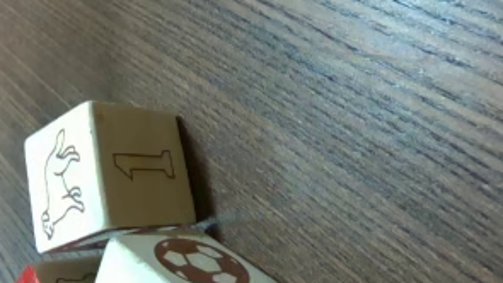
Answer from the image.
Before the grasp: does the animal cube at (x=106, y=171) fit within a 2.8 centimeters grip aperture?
No
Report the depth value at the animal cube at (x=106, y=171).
12.3 centimeters
